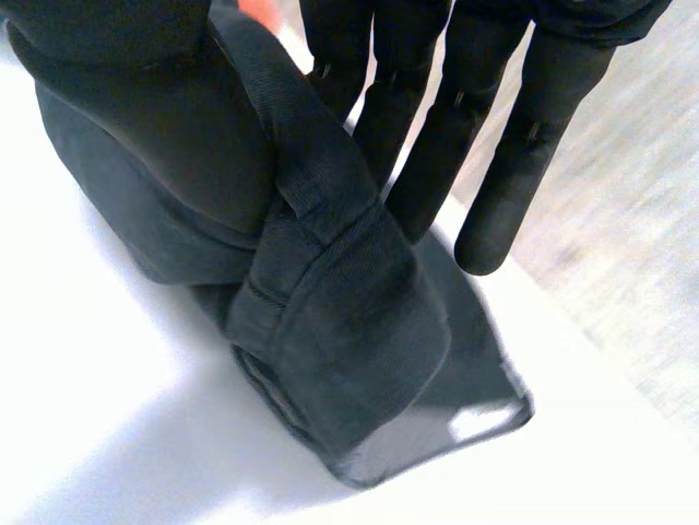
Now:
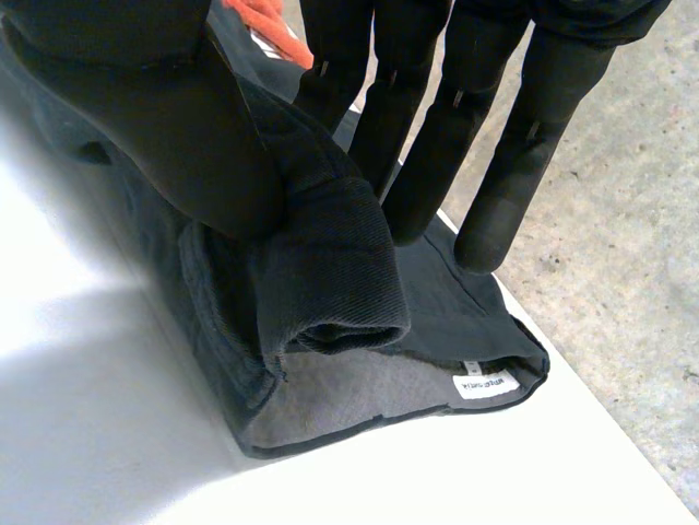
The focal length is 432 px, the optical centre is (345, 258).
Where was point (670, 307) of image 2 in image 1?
[688, 295]
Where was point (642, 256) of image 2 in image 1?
[659, 245]
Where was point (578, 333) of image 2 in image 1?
[601, 319]
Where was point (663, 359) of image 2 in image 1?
[684, 344]
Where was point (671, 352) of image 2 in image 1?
[692, 338]
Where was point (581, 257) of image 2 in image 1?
[600, 247]
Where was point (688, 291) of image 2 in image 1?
out of view
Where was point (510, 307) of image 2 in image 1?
[530, 301]
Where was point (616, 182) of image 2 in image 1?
[631, 171]
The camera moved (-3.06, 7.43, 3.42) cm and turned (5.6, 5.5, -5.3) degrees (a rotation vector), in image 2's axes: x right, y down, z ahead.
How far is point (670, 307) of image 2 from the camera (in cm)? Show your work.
Match in image 1: (688, 295)
Lens distortion: small
With the camera's turn undone = (688, 295) rotated by (-5.6, -5.5, 5.3) degrees = (623, 362)
Disparity in y = 362 - 307 = 55 px
Pixels from centre = 362 - 258 = 104 px
Depth = (focal length * move down - pixels from centre * move ahead) / disparity = (432 * 7.43 - 104 * 3.42) / 55 = (3209.76 - 355.68) / 55 = 2854.08 / 55 = 51.9 cm
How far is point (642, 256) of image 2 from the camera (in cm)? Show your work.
Match in image 1: (659, 245)
Lens distortion: small
With the camera's turn undone = (659, 245) rotated by (-5.6, -5.5, 5.3) degrees = (599, 312)
Disparity in y = 312 - 256 = 56 px
Pixels from centre = 312 - 258 = 54 px
Depth = (focal length * move down - pixels from centre * move ahead) / disparity = (432 * 7.43 - 54 * 3.42) / 56 = (3209.76 - 184.68) / 56 = 3025.08 / 56 = 54.0 cm
